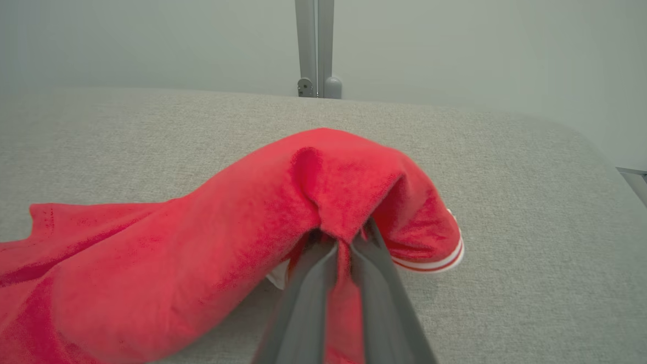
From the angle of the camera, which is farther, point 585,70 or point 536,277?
point 585,70

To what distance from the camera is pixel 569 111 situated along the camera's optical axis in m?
0.627

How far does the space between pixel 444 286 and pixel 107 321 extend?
223mm

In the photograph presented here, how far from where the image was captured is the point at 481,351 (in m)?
0.178

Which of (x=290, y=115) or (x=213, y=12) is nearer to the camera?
(x=290, y=115)

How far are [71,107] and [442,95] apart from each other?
690mm

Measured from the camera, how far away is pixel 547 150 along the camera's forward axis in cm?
32.2

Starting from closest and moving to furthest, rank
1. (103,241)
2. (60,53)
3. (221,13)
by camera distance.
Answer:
(103,241) → (221,13) → (60,53)

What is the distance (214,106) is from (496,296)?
368mm

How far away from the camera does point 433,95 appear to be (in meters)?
0.646

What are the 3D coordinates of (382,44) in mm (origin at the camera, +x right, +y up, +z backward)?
(126, 293, -569)

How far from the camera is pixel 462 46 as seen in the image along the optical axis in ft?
1.812

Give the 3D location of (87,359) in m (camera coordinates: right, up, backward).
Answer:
(-0.143, -0.107, -0.157)

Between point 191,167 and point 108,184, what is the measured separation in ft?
0.250

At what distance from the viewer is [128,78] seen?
2.251 feet

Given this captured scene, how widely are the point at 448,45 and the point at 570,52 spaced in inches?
10.12

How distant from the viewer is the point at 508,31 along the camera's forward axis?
51.7 centimetres

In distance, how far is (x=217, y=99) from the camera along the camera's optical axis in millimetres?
373

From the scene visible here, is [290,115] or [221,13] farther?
[221,13]

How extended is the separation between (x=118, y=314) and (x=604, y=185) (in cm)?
46.8

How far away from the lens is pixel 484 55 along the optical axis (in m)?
0.559

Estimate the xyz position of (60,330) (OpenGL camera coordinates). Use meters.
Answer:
(-0.157, -0.088, -0.155)

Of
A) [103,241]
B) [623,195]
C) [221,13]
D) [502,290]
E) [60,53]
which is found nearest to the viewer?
[103,241]
